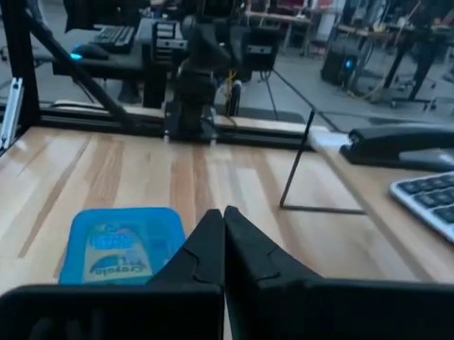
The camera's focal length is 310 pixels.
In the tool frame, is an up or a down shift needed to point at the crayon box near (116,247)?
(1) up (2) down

(2)

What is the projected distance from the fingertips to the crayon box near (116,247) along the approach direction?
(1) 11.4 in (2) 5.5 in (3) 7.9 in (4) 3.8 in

(3)

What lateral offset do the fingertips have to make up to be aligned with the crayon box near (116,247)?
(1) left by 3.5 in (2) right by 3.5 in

(1)

